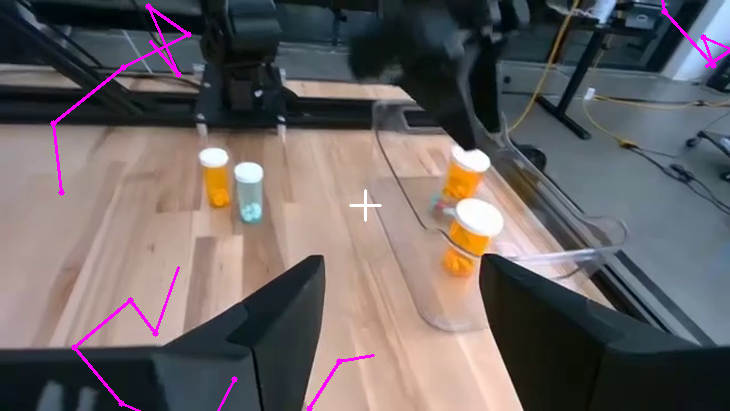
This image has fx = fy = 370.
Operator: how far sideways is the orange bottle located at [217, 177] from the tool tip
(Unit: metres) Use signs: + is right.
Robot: -0.170
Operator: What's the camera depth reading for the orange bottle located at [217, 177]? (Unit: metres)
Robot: 0.376
